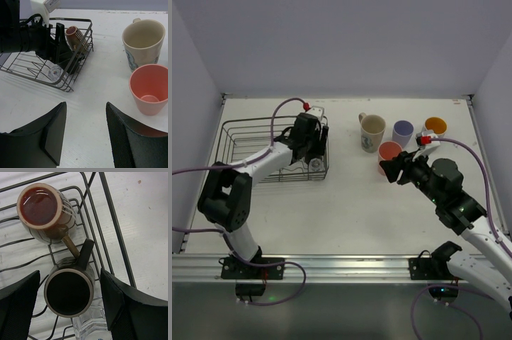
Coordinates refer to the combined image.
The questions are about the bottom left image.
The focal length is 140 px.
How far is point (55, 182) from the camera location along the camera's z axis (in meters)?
0.230

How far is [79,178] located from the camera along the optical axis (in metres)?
0.231

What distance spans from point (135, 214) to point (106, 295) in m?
0.168

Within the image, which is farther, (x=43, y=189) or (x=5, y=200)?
(x=5, y=200)

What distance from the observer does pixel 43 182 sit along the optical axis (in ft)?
0.754

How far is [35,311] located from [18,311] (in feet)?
0.548

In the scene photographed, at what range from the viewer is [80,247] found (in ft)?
0.768

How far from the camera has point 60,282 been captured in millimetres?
136

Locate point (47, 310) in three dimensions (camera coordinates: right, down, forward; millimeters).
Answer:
(-65, 97, 239)

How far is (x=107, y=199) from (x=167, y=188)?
0.569 feet

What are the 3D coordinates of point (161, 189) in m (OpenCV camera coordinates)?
(0.130, -0.112, 0.234)

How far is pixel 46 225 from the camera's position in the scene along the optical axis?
12.3cm

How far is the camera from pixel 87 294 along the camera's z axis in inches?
5.39

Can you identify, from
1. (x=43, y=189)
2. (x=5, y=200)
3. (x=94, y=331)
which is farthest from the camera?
(x=5, y=200)

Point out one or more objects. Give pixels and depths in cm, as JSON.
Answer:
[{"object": "brown cup", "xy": [42, 210], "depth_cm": 12.3}]

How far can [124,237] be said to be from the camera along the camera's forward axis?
236 millimetres

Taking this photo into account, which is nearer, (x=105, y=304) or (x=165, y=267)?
(x=105, y=304)

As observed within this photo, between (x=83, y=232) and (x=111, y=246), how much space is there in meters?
0.053
